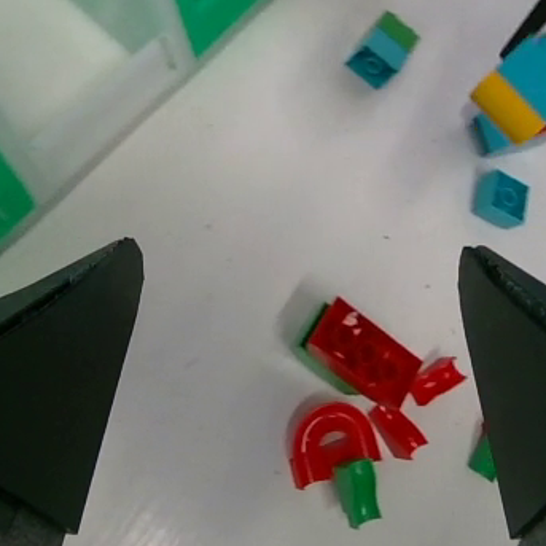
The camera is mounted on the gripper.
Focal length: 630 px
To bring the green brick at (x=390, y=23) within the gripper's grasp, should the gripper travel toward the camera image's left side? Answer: no
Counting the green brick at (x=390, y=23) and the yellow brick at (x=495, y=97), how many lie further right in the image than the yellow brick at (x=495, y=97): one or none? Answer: none
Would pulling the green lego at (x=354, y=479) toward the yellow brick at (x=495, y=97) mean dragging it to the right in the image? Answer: yes
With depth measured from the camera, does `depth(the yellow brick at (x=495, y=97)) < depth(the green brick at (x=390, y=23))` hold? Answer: yes
